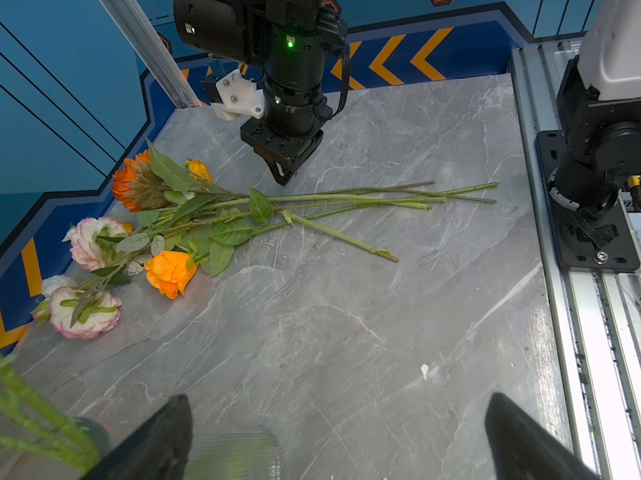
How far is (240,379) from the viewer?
35.7cm

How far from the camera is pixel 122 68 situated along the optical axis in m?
0.658

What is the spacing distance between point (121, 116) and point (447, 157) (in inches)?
25.79

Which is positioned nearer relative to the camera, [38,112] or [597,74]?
[597,74]

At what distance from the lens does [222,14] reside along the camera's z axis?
9.83 inches

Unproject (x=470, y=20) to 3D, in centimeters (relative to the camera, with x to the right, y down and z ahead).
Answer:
(25.9, -35.3, 50.0)

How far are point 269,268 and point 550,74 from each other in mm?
528

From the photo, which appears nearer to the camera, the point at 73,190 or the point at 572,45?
the point at 572,45

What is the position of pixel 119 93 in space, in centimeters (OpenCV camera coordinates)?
(-41.4, -28.3, 65.5)

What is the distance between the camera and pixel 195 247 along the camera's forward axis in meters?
0.453

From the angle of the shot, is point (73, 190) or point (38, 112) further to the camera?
point (73, 190)

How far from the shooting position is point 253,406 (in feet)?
1.106

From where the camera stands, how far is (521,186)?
0.378m

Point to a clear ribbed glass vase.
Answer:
(236, 469)

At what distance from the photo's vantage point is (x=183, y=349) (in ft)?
1.314

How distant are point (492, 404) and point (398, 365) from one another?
23.7cm

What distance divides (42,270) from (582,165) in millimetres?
790

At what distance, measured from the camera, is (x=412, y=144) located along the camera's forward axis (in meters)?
0.469
